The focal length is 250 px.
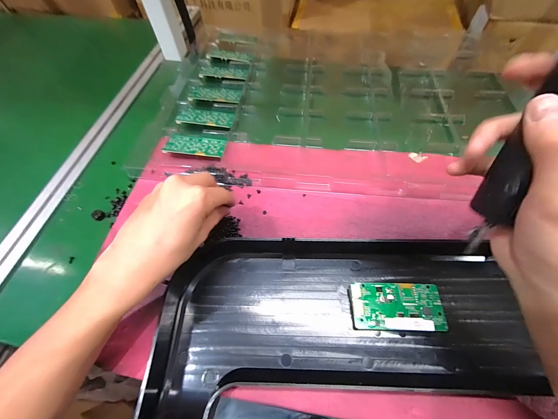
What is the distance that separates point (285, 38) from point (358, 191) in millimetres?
779

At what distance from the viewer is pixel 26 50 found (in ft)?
2.661

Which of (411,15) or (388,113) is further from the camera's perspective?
(411,15)

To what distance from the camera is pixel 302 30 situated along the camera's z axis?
86.2 cm

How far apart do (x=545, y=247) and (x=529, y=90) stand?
0.092 m

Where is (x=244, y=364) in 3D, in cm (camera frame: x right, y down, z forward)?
(-3.6, 15.9, 26.1)

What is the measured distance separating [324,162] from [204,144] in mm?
191

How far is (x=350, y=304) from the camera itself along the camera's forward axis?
11.17 inches

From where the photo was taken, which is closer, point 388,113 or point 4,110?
point 388,113

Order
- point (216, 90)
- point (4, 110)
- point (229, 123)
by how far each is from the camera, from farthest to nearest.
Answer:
point (4, 110) > point (216, 90) > point (229, 123)

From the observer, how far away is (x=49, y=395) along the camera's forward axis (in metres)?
0.202

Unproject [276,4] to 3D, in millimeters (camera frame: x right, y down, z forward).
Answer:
(-7, -659, 820)

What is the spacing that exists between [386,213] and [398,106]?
227 mm

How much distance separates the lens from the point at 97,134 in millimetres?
451

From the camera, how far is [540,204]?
0.455 feet

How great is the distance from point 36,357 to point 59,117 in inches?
46.64

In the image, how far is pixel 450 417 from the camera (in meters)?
0.236

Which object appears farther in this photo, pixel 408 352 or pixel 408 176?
pixel 408 176

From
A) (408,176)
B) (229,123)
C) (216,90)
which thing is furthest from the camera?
(216,90)

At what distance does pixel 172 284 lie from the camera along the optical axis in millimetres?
290

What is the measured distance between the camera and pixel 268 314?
0.932 ft

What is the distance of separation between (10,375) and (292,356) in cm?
23.4

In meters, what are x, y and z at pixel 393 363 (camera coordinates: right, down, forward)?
(0.114, 0.154, 0.254)
